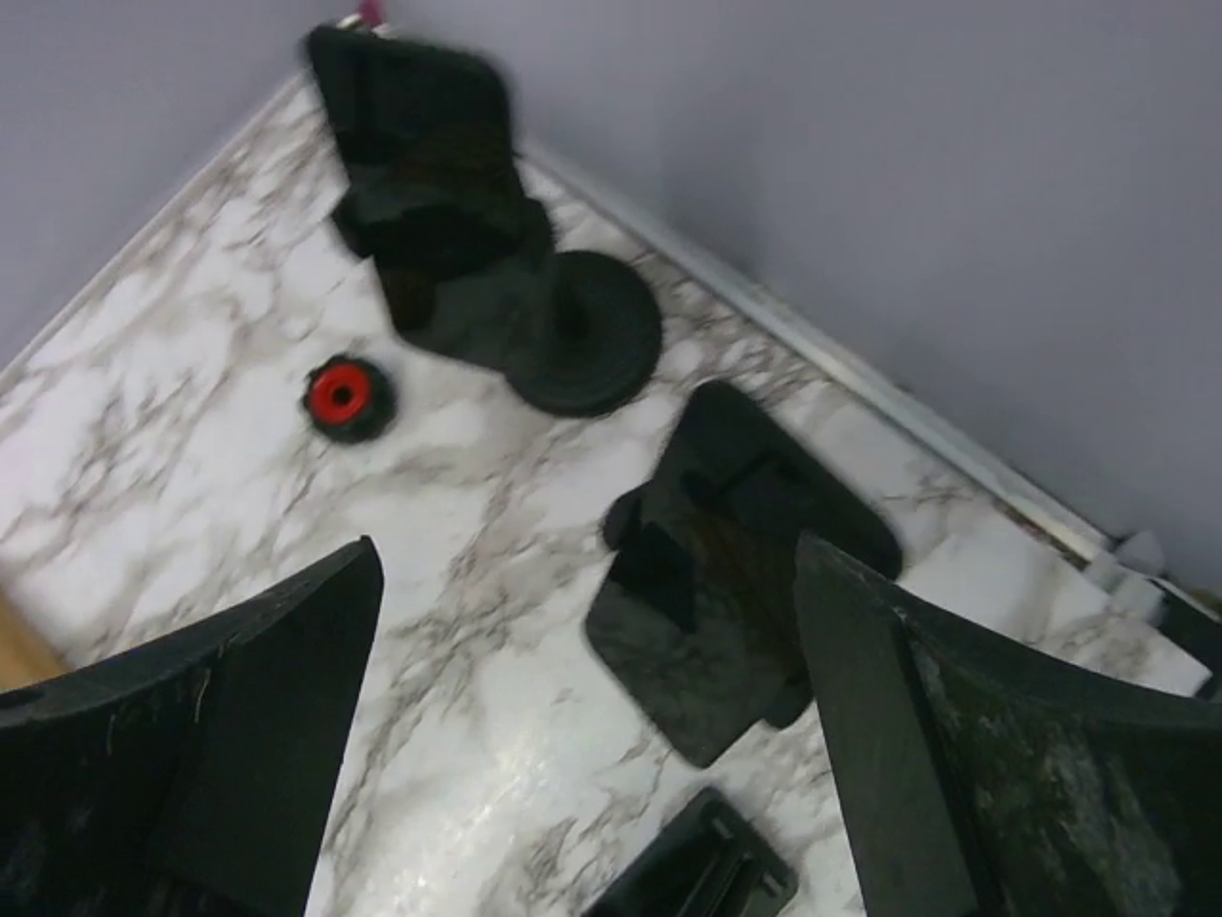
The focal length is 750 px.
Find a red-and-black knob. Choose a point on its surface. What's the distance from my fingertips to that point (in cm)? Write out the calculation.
Where the fingertips would meet: at (585, 562), depth ~ 14.9 cm
Red-and-black knob: at (350, 392), depth ~ 47.8 cm
Ahead = object depth - fingertip depth = 47.8 - 14.9 = 32.9 cm
Right of the fingertips ~ -16.4 cm
Down from the fingertips ~ -6.4 cm
Straight-line distance = sqrt(ahead**2 + right**2 + down**2) = sqrt(32.9**2 + (-16.4)**2 + (-6.4)**2) = 37.3 cm
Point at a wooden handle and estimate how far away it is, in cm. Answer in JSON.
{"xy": [27, 660], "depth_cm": 45.1}
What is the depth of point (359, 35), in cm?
22.4
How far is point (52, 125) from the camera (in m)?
0.469
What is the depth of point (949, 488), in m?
0.441
